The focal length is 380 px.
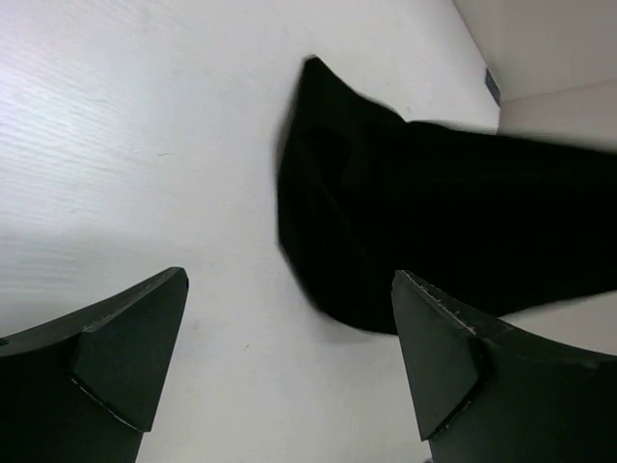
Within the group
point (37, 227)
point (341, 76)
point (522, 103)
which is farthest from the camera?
point (522, 103)

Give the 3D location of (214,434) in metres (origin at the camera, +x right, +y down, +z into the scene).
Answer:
(-0.064, 0.147, 0.277)

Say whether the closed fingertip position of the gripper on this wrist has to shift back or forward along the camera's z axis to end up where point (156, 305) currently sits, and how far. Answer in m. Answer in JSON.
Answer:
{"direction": "back", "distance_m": 0.030}

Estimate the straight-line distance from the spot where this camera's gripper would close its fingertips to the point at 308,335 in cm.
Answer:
21.7

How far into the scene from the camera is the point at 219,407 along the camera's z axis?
0.914 feet

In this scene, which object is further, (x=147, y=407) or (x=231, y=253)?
(x=231, y=253)

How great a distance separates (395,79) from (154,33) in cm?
30.8

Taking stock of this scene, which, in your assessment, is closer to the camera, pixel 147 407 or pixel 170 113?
pixel 147 407

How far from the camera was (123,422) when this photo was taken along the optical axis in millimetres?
99

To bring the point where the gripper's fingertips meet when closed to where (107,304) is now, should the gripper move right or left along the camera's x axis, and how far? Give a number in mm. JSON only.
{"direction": "left", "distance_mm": 47}

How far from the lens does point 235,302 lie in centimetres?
28.6

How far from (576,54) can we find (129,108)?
2.433 ft

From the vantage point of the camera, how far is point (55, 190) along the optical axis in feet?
0.64

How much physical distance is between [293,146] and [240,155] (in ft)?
0.19

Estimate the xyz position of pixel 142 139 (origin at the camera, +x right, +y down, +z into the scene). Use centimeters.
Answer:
(-9.6, -5.8, 22.7)

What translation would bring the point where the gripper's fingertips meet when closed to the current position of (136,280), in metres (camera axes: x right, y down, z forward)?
(-0.094, 0.010, 0.079)

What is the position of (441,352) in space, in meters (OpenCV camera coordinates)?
(0.036, 0.030, 0.096)

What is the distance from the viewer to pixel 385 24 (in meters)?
0.43

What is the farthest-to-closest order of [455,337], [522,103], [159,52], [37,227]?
1. [522,103]
2. [159,52]
3. [37,227]
4. [455,337]

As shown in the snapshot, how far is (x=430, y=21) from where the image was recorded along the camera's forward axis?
516 millimetres

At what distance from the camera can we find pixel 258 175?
11.71 inches

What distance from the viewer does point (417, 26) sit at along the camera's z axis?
19.26 inches

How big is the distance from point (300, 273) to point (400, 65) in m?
0.29

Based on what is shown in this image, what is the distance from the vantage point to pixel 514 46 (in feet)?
2.10

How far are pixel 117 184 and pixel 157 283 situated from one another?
121 millimetres

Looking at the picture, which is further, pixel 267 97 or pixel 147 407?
pixel 267 97

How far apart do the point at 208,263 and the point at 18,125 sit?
0.437 ft
